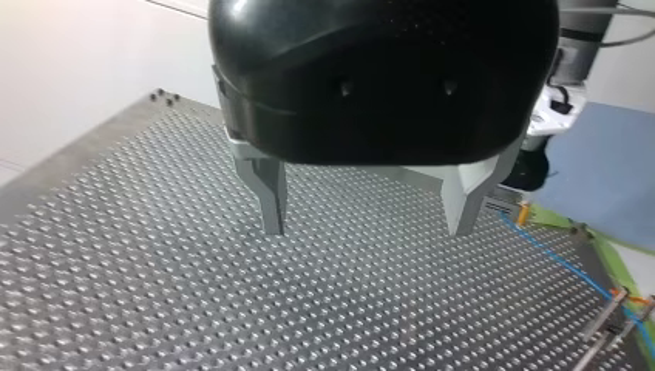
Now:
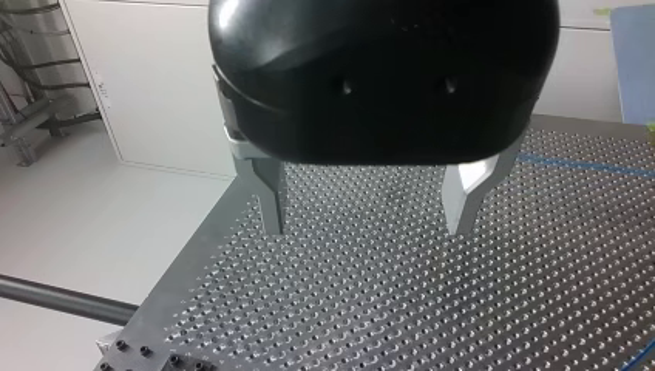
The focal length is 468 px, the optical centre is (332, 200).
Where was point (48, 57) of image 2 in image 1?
out of view
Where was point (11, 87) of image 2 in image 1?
out of view
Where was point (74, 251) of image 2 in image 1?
out of view
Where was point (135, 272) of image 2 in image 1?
out of view
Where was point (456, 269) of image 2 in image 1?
[292, 336]
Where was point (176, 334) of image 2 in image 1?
out of view
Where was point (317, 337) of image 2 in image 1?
out of view
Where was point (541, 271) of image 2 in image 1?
[395, 349]
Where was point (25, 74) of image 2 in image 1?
out of view
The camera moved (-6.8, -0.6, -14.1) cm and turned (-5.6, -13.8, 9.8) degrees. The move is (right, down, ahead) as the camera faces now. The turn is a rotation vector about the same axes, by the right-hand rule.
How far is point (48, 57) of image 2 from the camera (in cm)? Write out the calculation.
Match in image 1: out of view, so can't triangulate
Estimated depth ≈ 205.4 cm
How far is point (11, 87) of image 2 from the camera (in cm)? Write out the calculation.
Match in image 1: out of view, so can't triangulate
Estimated depth ≈ 211.0 cm
